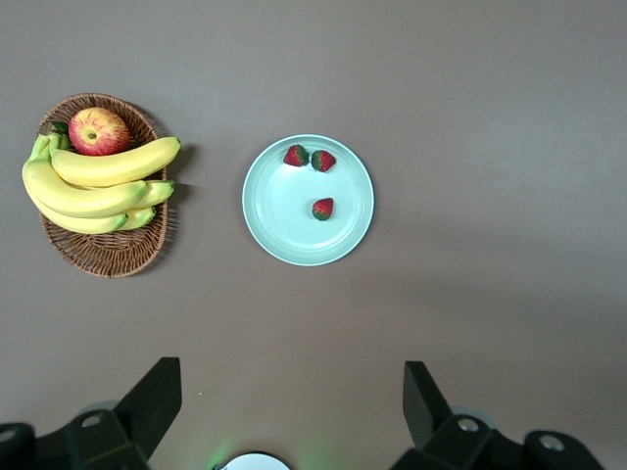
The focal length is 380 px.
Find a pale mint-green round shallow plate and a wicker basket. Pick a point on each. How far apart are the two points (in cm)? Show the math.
Pale mint-green round shallow plate: at (279, 195), depth ≈ 59.4 cm
Wicker basket: at (120, 254), depth ≈ 61.8 cm
Gap across the image ≈ 27.8 cm
Depth gap = 61.8 - 59.4 = 2.4 cm
Distance = √(gap across the image² + depth gap²) = √(27.8² + 2.4²) = 27.9 cm
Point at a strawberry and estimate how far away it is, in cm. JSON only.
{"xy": [323, 208], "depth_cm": 56.1}
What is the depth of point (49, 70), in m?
0.573
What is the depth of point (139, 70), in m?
0.567
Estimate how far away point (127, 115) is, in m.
0.557
